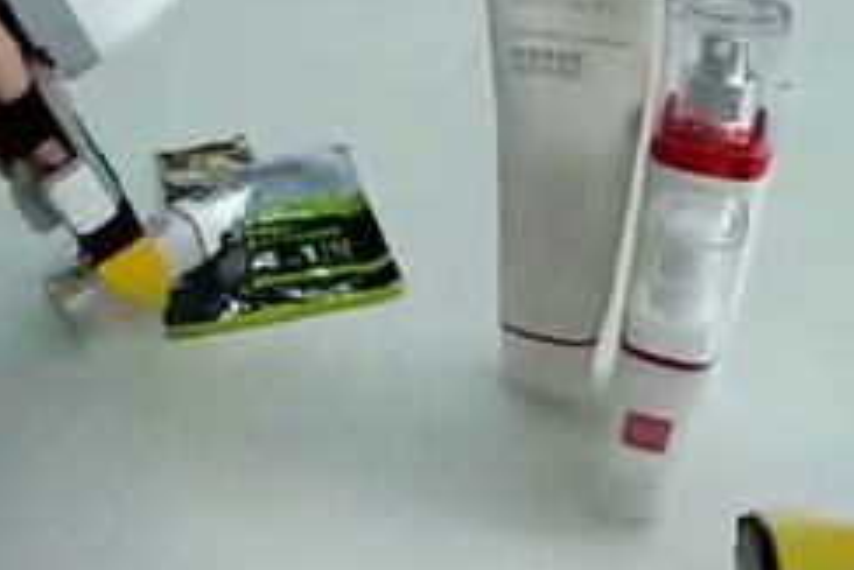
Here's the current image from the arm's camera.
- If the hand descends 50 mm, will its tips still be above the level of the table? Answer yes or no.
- yes
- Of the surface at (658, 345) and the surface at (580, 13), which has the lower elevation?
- the surface at (658, 345)
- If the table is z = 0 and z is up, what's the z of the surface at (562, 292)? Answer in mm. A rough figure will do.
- 57 mm
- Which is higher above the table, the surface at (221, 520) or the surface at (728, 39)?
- the surface at (728, 39)
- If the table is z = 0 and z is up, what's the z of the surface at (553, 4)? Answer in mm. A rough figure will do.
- 159 mm
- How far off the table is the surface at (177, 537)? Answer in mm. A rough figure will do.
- 0 mm
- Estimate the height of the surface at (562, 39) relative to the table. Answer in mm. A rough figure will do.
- 148 mm
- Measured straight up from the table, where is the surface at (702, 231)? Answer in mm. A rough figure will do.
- 119 mm
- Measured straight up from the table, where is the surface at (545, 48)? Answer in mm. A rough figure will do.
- 145 mm
